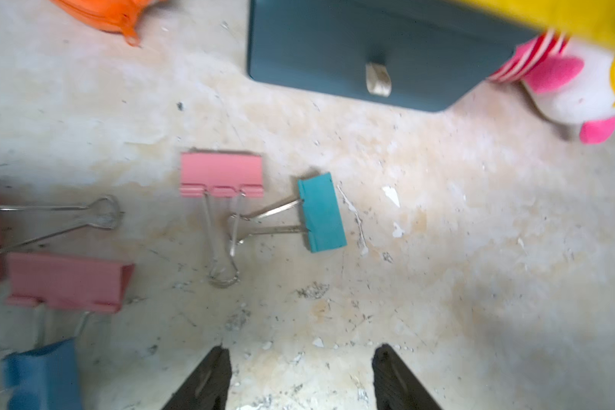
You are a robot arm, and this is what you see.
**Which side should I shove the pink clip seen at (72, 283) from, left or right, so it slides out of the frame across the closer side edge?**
right

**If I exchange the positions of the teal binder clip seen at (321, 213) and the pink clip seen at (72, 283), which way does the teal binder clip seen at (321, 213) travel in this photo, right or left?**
left

